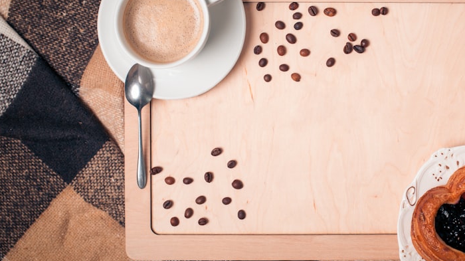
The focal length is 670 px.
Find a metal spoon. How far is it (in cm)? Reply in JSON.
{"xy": [139, 101], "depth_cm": 67.3}
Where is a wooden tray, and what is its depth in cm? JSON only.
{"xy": [327, 120], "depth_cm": 70.5}
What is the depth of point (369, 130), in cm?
70.6
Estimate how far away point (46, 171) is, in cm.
75.9
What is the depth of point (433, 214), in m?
0.658
